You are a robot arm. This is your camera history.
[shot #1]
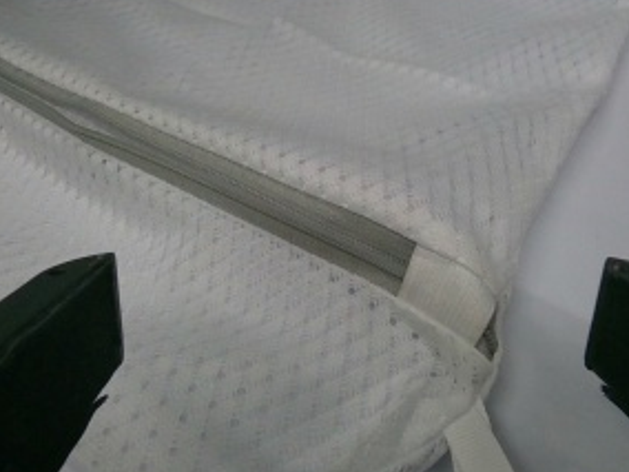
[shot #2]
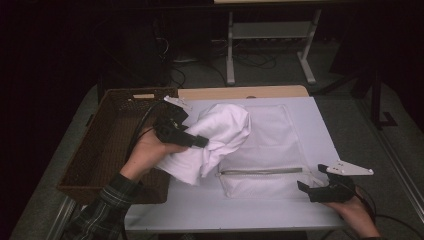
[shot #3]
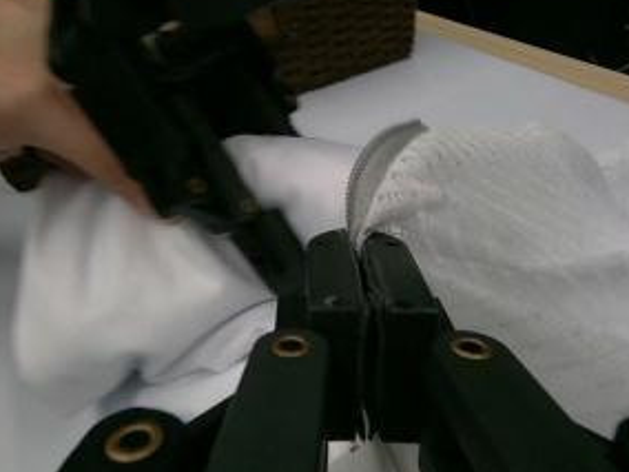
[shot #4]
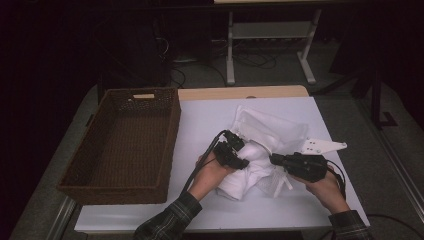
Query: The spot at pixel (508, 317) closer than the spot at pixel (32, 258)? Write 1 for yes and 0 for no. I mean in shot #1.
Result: 1
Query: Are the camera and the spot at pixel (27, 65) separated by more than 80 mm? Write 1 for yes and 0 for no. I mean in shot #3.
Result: 1
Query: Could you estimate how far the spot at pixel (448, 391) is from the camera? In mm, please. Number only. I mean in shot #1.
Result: 99
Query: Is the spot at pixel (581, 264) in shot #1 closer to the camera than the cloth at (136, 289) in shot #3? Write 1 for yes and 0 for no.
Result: 1
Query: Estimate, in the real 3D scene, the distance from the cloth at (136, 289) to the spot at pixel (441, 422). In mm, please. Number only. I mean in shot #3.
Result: 146
